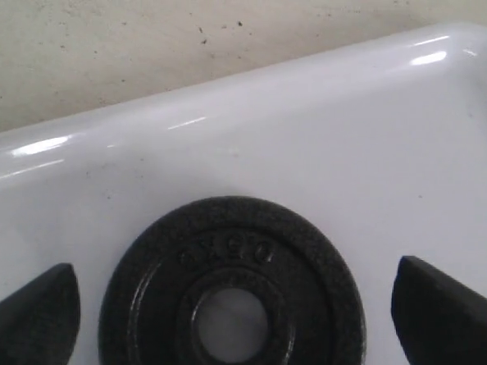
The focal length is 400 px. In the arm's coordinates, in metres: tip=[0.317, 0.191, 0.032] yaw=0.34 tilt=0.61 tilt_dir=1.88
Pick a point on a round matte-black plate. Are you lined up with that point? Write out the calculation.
Round matte-black plate: at (308, 279)
Where the gripper would land if it went straight down: (238, 291)
Gap right in the picture ≈ 0.025 m
Gap up in the picture ≈ 0.004 m
Picture right, in the arm's axes = (cos(yaw), sin(yaw)) = (cos(0.34), sin(0.34)) = (0.943, 0.333)
Picture up, in the arm's axes = (-sin(yaw), cos(yaw)) = (-0.333, 0.943)
Move = gap right × picture right + gap up × picture up = 0.025 × (0.943, 0.333) + 0.004 × (-0.333, 0.943) = (0.022, 0.012) m
New position = tip + move = (0.317, 0.191) + (0.022, 0.012) = (0.339, 0.203) m
Distance to move = √(0.022² + 0.012²) = 0.025 m
Lined up (within 0.02 m)? 0.025 ≥ 0.02, so no
